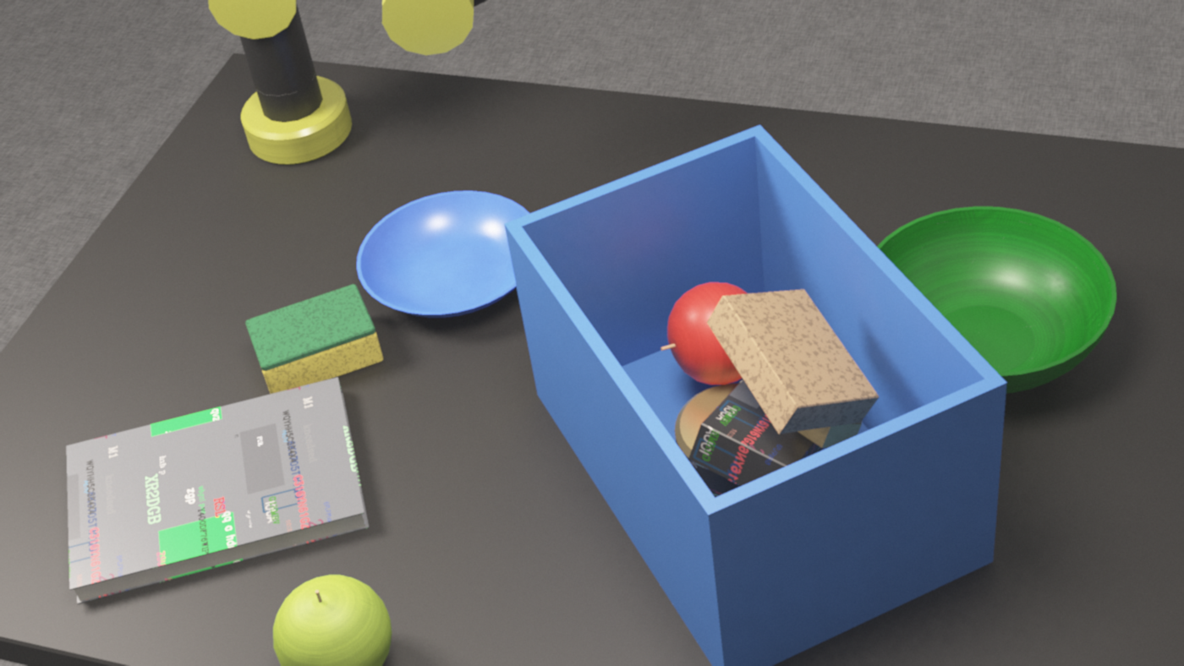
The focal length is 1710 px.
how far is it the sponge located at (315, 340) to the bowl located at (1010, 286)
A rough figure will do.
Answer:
Estimated: 0.5 m.
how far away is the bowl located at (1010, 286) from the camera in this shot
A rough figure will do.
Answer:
Close to 1.3 m.
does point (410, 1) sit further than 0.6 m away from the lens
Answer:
yes
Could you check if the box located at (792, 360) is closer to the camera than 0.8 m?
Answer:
no
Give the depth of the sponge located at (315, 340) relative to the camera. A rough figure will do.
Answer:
The sponge located at (315, 340) sits about 1.3 m away.
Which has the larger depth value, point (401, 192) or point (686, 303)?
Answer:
It would be point (401, 192).
